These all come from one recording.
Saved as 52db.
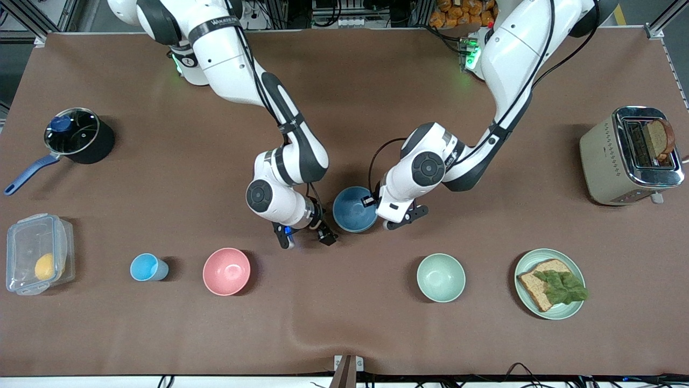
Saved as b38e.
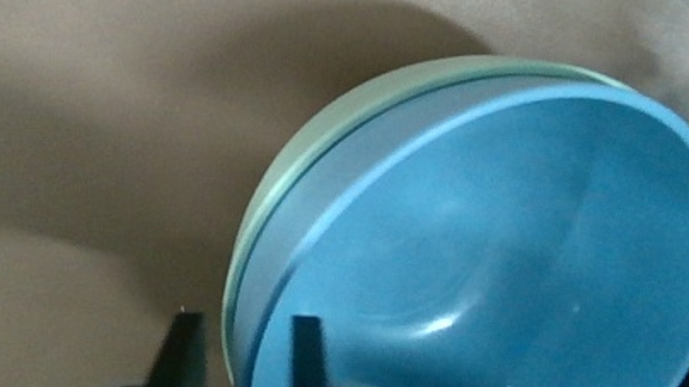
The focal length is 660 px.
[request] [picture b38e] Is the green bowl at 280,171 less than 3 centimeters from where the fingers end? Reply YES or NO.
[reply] NO
